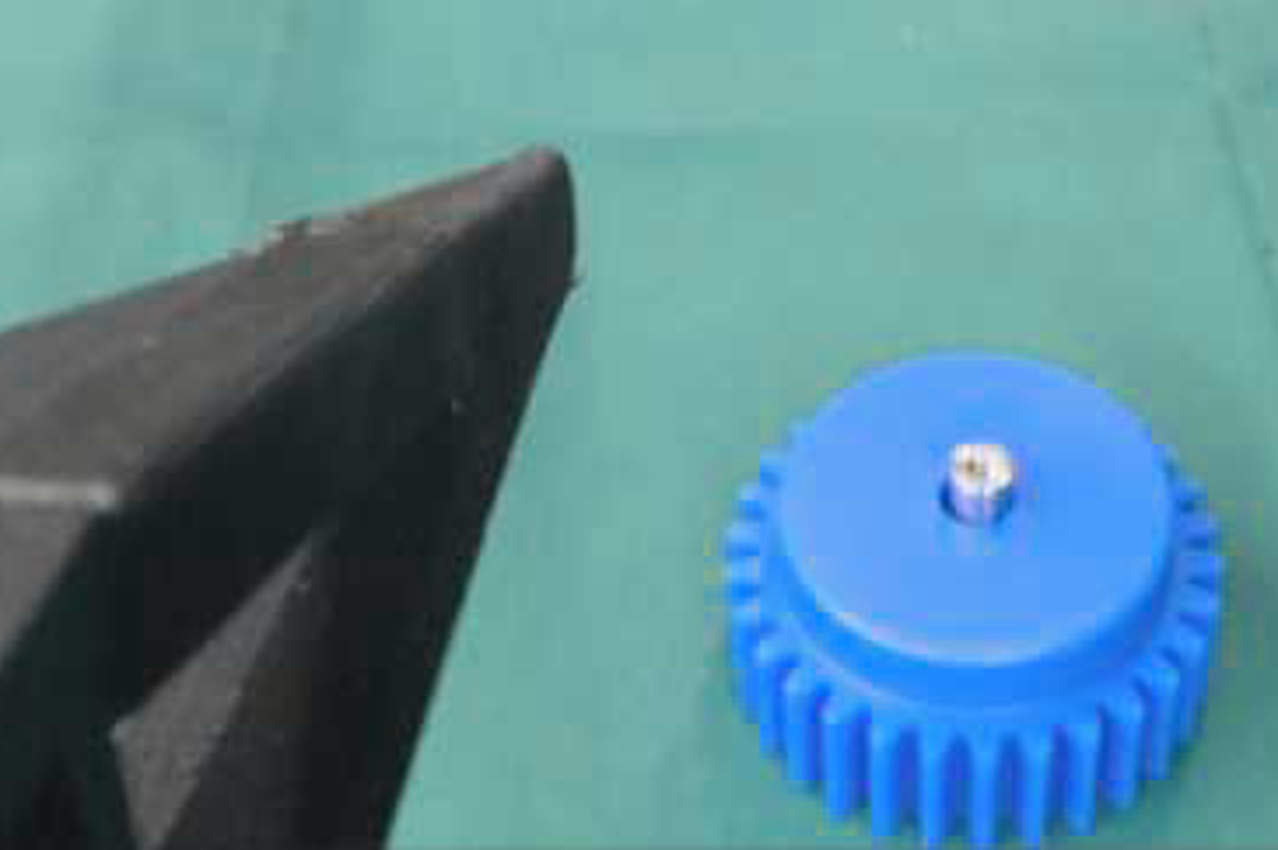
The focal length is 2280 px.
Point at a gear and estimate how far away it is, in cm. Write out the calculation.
Location: (971, 557)
Endpoints: (730, 599), (1220, 599)
Size in pixels = 1220 − 730 = 490 px
Physical size ≈ 8.8 cm
Distance = focal length × physical size ÷ size in pixels = 2280 × 8.8 ÷ 490 = 40.9 cm
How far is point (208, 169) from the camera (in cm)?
51.8
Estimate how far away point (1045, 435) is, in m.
0.42
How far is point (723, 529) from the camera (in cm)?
44.5
